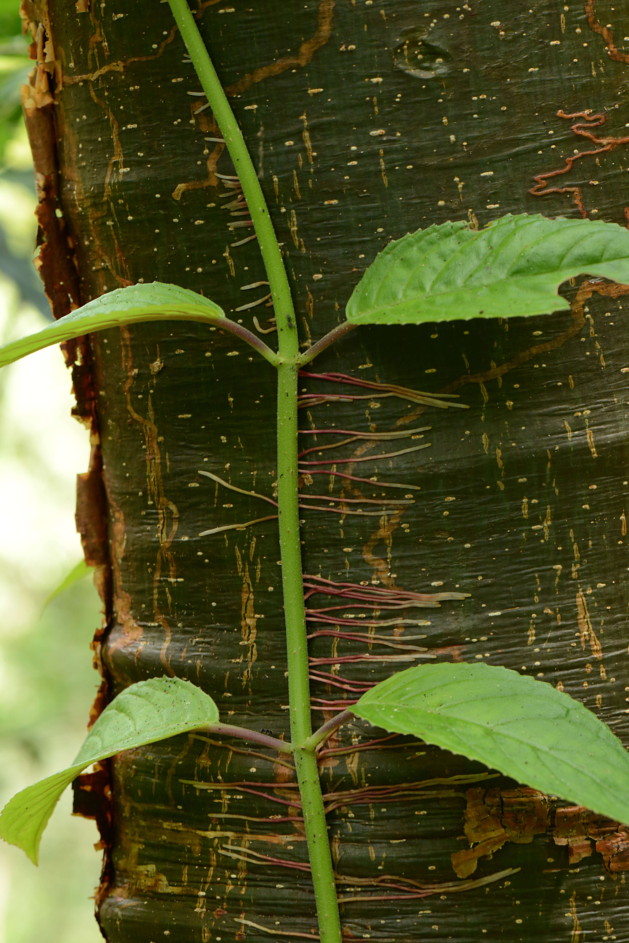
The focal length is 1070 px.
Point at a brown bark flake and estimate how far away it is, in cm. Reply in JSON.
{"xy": [499, 822], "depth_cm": 31.6}
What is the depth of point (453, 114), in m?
0.316
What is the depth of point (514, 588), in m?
0.322
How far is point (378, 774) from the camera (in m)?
0.322
